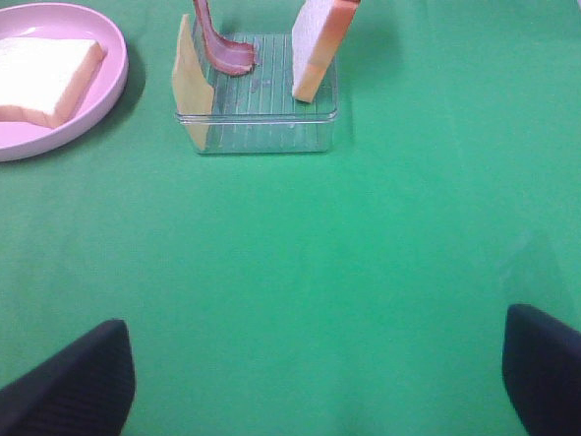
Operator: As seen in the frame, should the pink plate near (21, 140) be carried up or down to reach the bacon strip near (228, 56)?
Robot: up
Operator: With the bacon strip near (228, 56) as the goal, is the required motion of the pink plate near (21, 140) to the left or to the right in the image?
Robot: right
